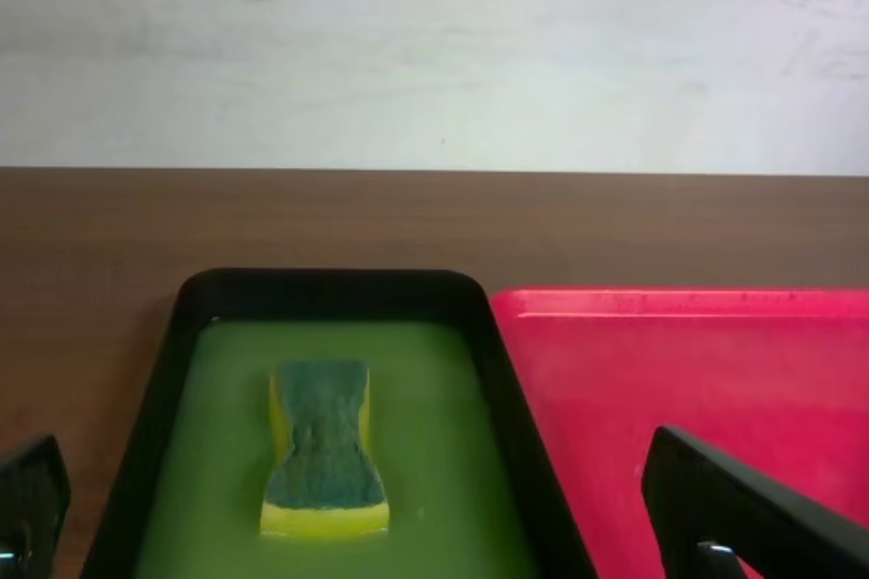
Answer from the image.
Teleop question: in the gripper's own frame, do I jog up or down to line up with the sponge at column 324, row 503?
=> Down
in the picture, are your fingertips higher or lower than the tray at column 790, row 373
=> Lower
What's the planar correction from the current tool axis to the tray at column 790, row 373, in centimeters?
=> Right by 27.8 centimeters, down by 16.3 centimeters
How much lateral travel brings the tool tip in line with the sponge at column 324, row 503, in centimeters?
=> Left by 1.5 centimeters
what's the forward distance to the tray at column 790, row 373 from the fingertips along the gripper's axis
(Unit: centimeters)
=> Approx. 23.4 centimeters
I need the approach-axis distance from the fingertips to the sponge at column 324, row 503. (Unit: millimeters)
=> Approx. 109 millimeters
